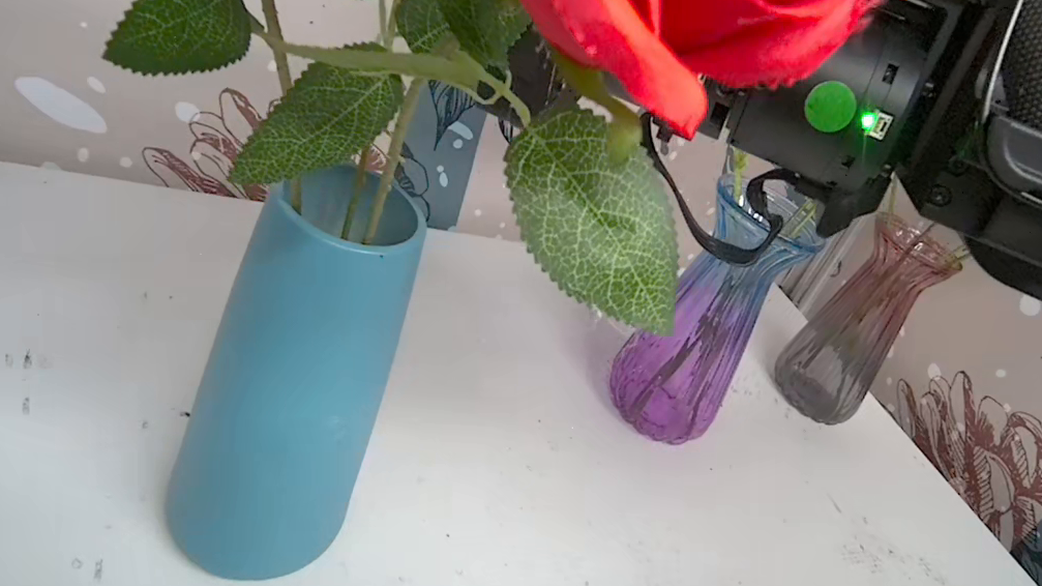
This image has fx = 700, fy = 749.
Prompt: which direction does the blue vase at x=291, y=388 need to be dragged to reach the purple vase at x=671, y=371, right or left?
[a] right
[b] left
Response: a

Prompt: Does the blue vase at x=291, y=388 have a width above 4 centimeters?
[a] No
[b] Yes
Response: b

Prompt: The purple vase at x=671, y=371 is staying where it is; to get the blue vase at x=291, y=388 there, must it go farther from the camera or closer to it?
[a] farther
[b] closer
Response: a

